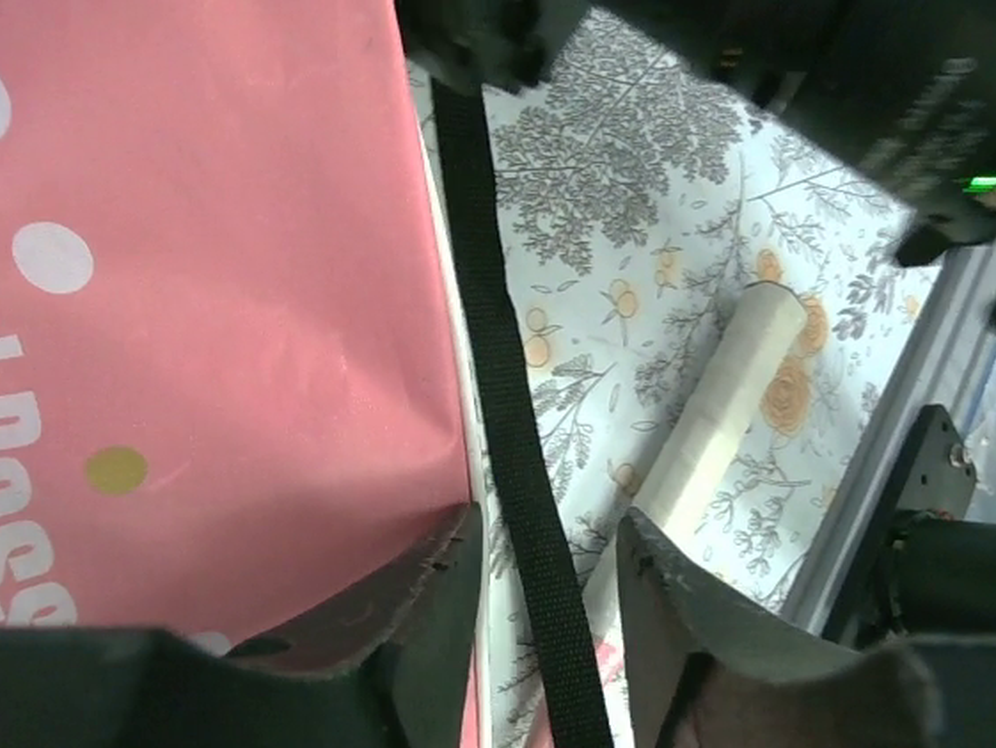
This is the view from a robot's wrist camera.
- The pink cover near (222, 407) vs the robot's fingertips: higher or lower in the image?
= higher
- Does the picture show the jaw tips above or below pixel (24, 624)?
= above
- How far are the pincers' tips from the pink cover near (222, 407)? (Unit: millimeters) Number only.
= 72
